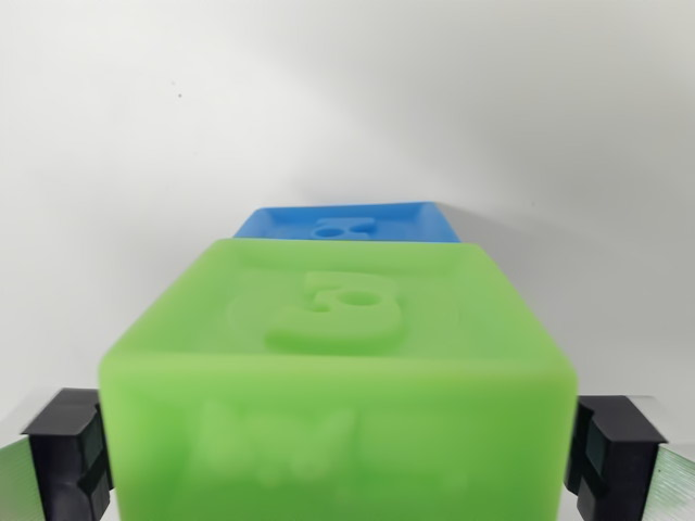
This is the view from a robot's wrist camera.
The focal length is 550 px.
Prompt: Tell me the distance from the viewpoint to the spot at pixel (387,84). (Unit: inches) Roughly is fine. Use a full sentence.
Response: From the lens, the spot at pixel (387,84) is about 6 inches away.

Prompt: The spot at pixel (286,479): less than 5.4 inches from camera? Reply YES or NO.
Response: YES

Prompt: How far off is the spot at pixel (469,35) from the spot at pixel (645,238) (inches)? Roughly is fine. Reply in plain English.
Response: Straight-line distance, the spot at pixel (645,238) to the spot at pixel (469,35): 3 inches.

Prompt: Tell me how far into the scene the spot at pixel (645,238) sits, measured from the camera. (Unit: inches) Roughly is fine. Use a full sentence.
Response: The spot at pixel (645,238) lies at roughly 6 inches from the camera.

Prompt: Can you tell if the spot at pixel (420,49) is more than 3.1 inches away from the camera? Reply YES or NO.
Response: YES

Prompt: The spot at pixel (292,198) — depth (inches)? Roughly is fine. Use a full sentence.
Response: In camera coordinates, the spot at pixel (292,198) has a depth of 6 inches.

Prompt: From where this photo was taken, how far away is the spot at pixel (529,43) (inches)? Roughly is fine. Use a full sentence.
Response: From where the picture was taken, the spot at pixel (529,43) is about 6 inches away.

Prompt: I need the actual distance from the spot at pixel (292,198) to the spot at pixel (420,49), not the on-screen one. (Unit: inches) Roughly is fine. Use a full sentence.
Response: The distance of the spot at pixel (292,198) from the spot at pixel (420,49) is about 2 inches.

